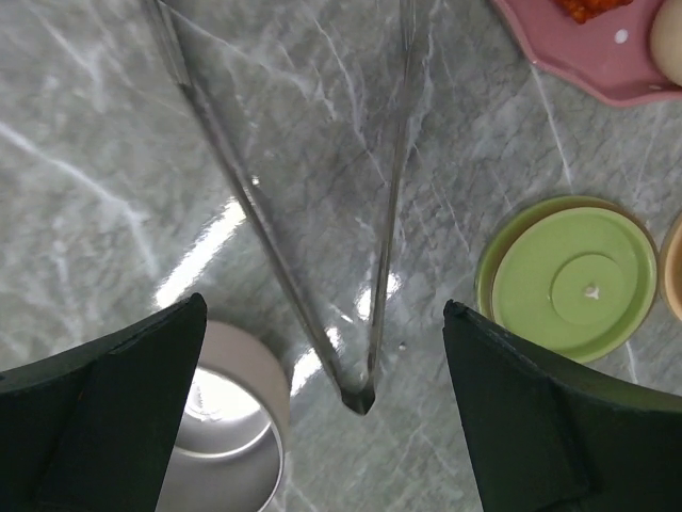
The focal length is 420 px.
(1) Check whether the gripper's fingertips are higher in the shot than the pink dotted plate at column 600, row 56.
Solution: no
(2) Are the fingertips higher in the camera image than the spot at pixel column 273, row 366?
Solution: yes
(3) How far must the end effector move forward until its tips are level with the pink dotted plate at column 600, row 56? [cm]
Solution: ~15.3cm
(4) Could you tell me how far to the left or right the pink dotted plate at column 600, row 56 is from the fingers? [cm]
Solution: 14.9cm right
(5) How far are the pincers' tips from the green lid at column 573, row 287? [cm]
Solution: ~19.1cm
